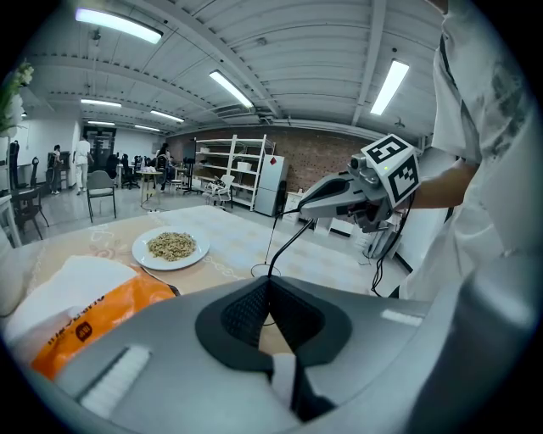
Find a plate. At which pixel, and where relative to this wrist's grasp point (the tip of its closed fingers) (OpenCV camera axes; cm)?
(172, 246), offset (-18.2, 0.9, 9.2)

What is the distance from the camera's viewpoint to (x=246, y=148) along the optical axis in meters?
3.615

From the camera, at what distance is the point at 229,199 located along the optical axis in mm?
2781

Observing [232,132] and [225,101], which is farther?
[232,132]

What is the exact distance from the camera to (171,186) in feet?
12.338

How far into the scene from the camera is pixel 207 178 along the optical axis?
391.9 cm

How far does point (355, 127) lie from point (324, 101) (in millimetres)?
943

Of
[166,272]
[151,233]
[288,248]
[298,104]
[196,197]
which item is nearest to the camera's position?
[166,272]

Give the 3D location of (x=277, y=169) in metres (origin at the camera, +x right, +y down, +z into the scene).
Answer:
(0.279, -1.024, 2.907)

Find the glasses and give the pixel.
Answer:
[288,246]

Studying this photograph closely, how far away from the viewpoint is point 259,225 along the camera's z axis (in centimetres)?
43.1

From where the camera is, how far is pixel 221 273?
0.648 feet

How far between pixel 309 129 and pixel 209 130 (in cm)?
375.0

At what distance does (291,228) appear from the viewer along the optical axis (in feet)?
8.872

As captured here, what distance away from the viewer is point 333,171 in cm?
290.0

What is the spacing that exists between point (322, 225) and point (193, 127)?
5.863 meters

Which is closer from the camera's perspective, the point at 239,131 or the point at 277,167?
the point at 277,167

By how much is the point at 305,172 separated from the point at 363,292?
11.053ft

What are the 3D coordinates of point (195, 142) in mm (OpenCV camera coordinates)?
(-2204, -2204, 3381)
